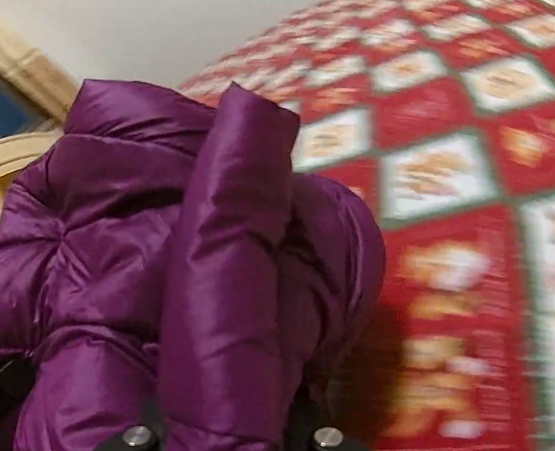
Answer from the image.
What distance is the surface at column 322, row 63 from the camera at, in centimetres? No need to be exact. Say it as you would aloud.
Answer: Fifty-three centimetres
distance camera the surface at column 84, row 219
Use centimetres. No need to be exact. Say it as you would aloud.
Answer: Fourteen centimetres
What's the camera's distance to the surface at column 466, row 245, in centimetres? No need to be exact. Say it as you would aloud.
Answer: Nineteen centimetres
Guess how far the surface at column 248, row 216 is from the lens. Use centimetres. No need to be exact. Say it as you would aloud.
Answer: Nine centimetres
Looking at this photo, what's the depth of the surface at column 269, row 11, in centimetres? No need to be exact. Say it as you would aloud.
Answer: One hundred eighty-one centimetres
